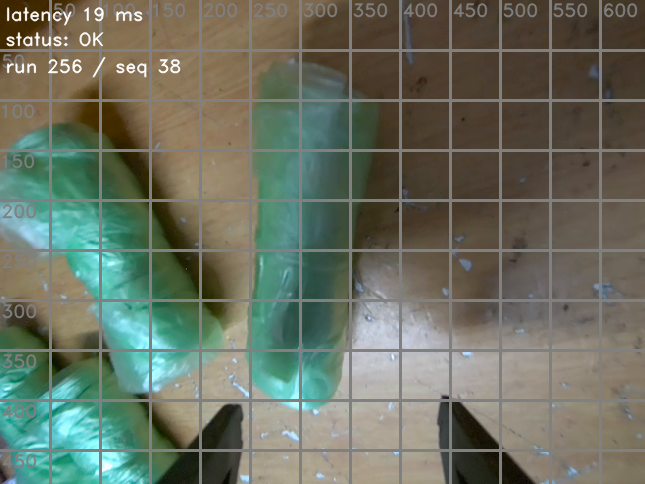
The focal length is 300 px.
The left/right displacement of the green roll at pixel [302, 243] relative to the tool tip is 1.0 centimeters to the left.
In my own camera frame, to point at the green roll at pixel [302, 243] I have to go up.
